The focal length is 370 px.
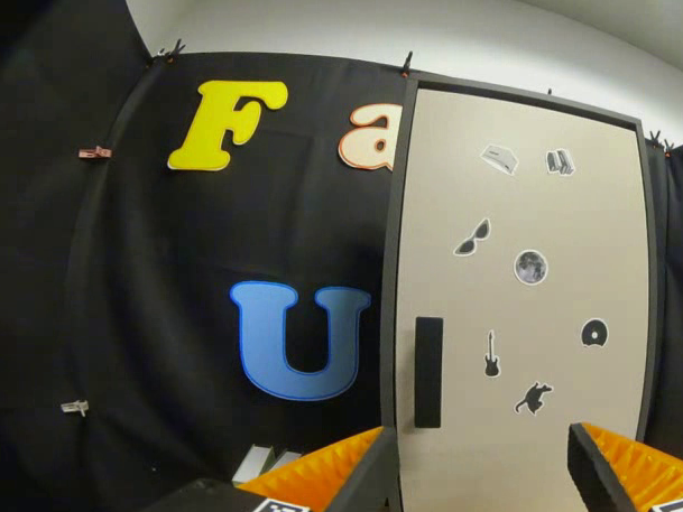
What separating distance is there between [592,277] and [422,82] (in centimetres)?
41.8

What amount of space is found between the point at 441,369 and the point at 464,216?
217 millimetres

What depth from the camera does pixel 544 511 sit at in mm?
348

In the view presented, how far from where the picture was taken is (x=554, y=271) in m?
0.397

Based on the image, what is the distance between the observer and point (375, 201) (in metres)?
0.951

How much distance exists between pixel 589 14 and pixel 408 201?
6.427ft

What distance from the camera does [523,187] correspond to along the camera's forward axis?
1.391 ft

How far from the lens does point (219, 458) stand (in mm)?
821

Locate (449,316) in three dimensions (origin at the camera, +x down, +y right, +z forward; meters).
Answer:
(0.084, 0.128, 0.415)

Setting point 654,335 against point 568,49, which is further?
point 568,49

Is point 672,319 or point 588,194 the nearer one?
point 588,194

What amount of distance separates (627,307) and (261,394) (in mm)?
840

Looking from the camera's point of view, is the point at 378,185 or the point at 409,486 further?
the point at 378,185

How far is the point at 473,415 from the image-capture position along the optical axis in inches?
15.35

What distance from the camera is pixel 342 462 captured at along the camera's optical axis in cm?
12.0

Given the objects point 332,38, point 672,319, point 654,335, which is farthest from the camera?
point 332,38

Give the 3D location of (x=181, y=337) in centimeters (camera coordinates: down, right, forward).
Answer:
(22.9, -44.4, 86.7)

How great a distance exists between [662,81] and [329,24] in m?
1.789

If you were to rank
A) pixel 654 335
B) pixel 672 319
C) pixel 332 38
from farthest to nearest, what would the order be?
pixel 332 38 → pixel 672 319 → pixel 654 335

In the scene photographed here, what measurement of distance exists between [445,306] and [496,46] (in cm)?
136.1

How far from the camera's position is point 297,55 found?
3.395ft

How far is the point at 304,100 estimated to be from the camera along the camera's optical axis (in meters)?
0.997

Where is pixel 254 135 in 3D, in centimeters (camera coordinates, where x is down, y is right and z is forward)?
(-37.5, -27.5, 96.0)
